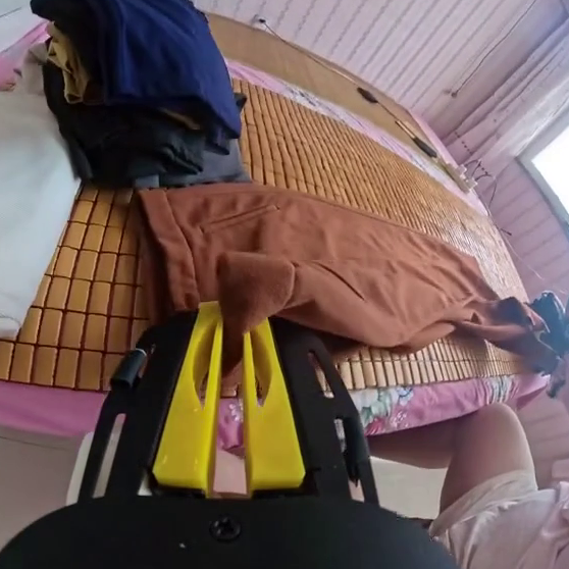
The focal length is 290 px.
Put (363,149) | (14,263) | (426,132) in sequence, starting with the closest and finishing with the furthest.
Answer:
(14,263) → (363,149) → (426,132)

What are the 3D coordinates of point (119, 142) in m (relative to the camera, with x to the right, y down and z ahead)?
(-0.237, -0.220, 0.354)

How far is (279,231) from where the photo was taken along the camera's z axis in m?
0.57

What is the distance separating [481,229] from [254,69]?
1.58 m

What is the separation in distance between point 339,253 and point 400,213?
49.5 centimetres

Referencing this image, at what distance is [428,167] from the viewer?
159.1cm

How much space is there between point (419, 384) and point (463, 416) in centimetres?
39.4

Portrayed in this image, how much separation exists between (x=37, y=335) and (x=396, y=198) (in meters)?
1.15

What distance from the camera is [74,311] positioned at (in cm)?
32.9

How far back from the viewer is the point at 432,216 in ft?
3.83

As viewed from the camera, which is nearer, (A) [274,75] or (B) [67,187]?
(B) [67,187]

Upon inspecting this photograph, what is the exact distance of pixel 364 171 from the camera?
3.333ft

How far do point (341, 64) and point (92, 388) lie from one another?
9.624 feet

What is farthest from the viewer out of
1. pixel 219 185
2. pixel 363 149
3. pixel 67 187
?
pixel 363 149

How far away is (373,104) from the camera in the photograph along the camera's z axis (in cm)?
177.2

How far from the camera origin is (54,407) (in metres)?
0.27

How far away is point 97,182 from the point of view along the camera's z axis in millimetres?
416

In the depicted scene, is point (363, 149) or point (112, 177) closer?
point (112, 177)

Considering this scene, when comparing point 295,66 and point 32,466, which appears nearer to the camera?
point 32,466

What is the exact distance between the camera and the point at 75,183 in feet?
1.14

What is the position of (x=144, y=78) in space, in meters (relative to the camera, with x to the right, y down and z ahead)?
(-0.152, -0.248, 0.260)

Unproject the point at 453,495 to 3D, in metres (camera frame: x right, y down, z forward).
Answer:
(0.463, 0.521, 0.553)

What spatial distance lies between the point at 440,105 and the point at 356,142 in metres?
2.33
